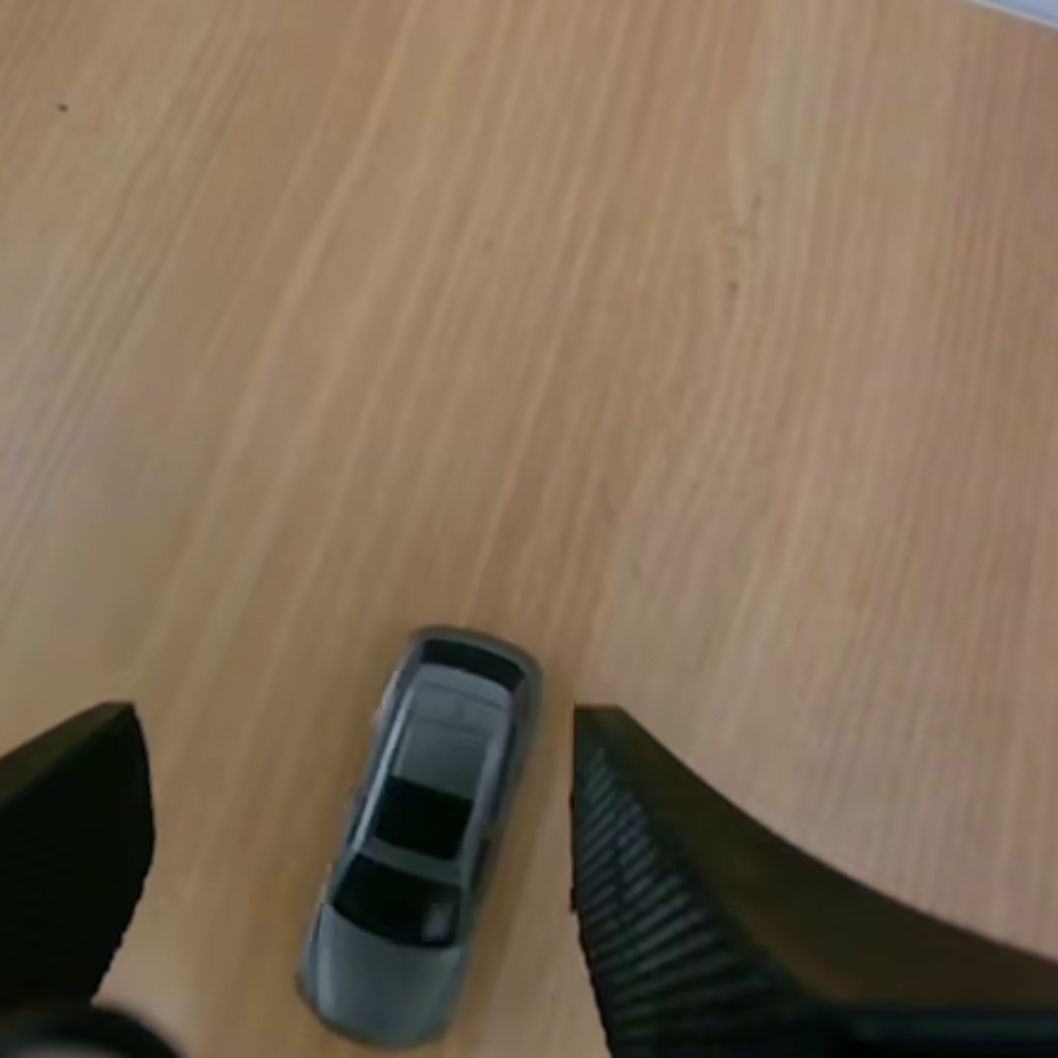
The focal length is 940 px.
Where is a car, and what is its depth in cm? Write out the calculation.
Position in the image: (388, 943)
Edge pixels: (349, 814), (494, 860)
Size in pixels = sqrt((494 - 349)**2 + (860 - 814)**2) = 152 px
Real size ~ 2.4 cm
Distance = focal length * real size / size in pixels = 940 * 2.4 / 152 = 14.8 cm
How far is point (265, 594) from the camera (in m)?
0.176
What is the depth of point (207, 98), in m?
0.202
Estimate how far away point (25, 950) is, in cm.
9.2
